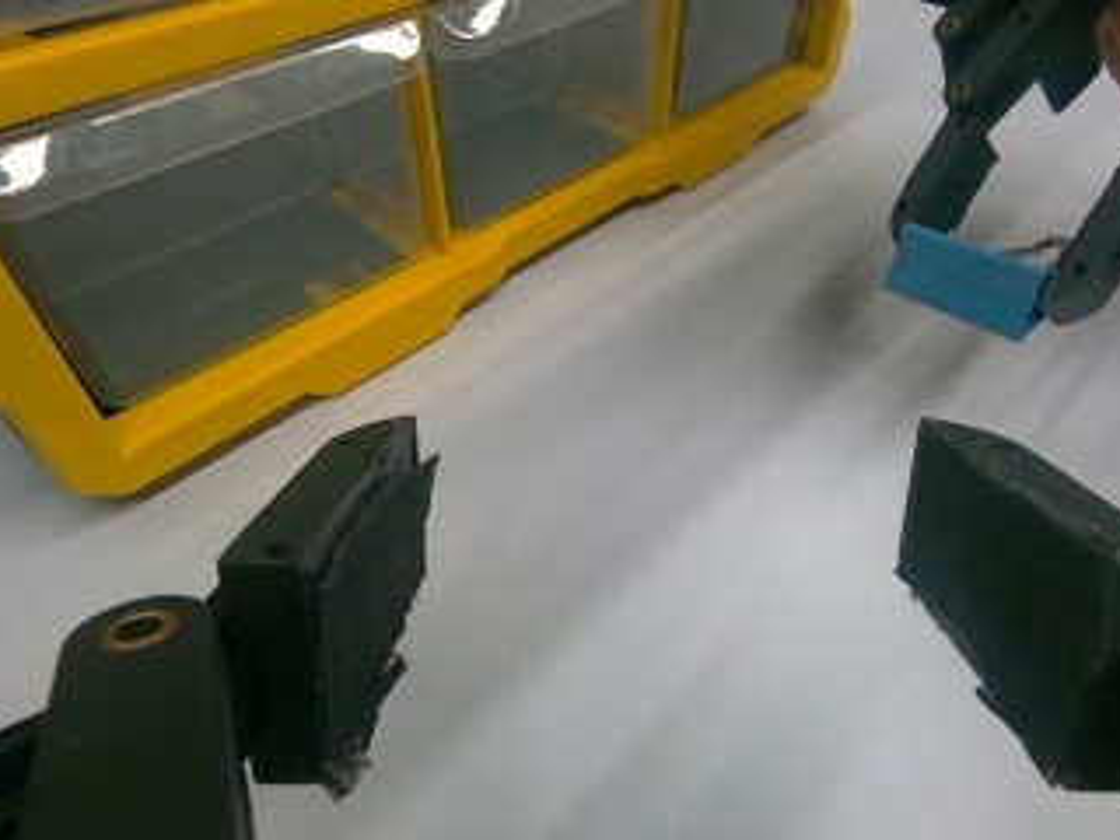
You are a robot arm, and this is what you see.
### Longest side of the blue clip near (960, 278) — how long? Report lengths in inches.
1.6 inches

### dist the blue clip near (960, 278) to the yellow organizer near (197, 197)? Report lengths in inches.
8.2 inches

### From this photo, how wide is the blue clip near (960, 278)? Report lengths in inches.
0.7 inches

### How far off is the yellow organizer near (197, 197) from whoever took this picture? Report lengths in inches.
7.9 inches

